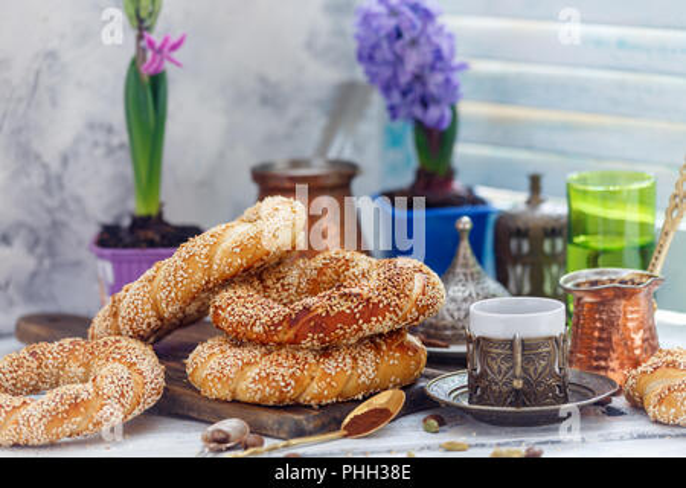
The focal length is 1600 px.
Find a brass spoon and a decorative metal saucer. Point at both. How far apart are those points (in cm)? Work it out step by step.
Brass spoon: pixel (366, 406), depth: about 98.0 cm
Decorative metal saucer: pixel (523, 415), depth: about 96.3 cm
Gap in the image plane: about 9.4 cm
Depth gap = 98.0 - 96.3 = 1.7 cm
Total distance = sqrt(gap in the image plane^2 + depth gap^2) = sqrt(9.4^2 + 1.7^2) = 9.6 cm
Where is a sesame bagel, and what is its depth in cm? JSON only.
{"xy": [305, 369], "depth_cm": 98.3}
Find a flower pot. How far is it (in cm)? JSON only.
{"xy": [441, 232], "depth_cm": 127.4}
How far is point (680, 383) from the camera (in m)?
0.964
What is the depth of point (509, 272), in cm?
126.0
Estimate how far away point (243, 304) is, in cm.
100.5
